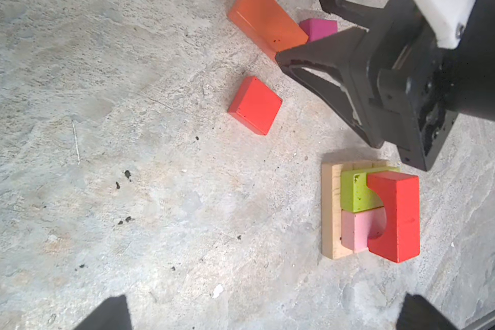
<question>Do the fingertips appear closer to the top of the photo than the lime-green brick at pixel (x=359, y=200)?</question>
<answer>no</answer>
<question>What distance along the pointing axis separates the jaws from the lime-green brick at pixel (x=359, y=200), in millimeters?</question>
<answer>about 161 mm</answer>
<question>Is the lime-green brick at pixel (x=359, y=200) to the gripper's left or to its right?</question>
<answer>right</answer>
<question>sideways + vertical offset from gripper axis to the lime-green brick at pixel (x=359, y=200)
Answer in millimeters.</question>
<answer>81 mm right, 96 mm down</answer>
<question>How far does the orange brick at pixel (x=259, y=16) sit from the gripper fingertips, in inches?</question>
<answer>about 7.7 in</answer>
